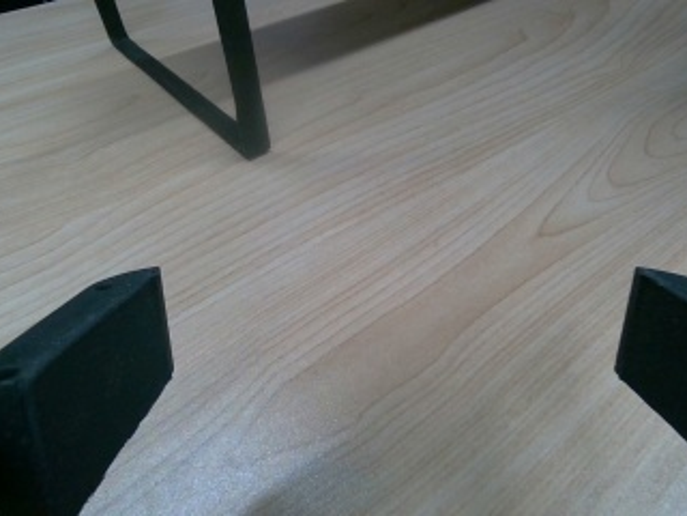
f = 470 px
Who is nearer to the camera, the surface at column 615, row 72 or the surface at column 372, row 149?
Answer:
The surface at column 615, row 72 and the surface at column 372, row 149 differ in depth, and the closer of them is the surface at column 372, row 149.
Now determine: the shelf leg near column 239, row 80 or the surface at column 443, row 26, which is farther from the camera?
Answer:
Depth comparison of the shelf leg near column 239, row 80 and the surface at column 443, row 26: the farther is the surface at column 443, row 26.
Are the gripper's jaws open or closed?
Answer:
The gripper's jaws are open.
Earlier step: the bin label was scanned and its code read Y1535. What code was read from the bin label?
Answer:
The code on the bin label was Y1535.
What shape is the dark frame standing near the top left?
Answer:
It is an angular U shape with a flat bottom bar.
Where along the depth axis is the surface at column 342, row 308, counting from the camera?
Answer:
The picture puts the surface at column 342, row 308 at a depth of 18.4 centimeters.
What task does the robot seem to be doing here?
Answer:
Unclear, perhaps moving over the surface
